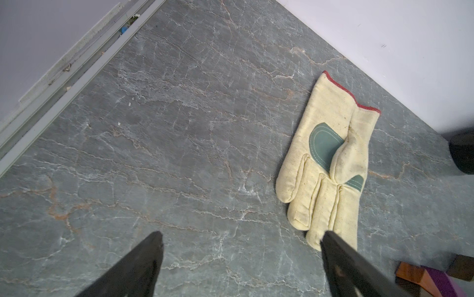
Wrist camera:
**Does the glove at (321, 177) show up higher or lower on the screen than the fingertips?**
In the image, the glove at (321, 177) appears higher than the fingertips.

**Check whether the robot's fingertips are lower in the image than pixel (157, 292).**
No.

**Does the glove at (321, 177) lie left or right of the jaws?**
My answer: right.

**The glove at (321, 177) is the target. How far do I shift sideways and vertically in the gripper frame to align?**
It's 11.8 centimetres to the right and 5.7 centimetres down in the gripper's frame.

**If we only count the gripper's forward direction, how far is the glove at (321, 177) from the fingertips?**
13.1 centimetres or so.

